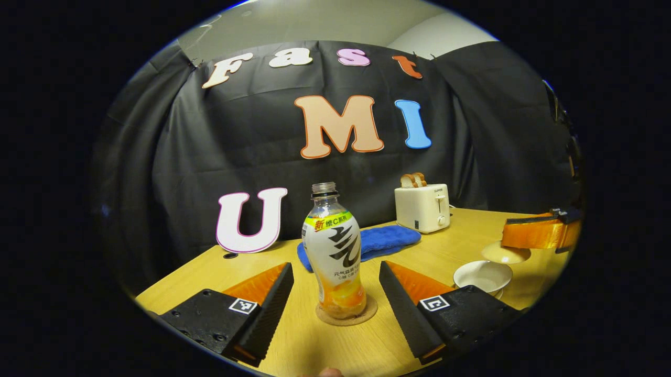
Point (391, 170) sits 0.65 meters from the camera.
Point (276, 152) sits 0.58 meters from the camera.
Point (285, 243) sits 0.50 meters from the camera.
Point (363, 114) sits 0.63 meters from the camera.
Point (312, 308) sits 0.18 meters from the camera.
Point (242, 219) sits 0.54 meters from the camera.
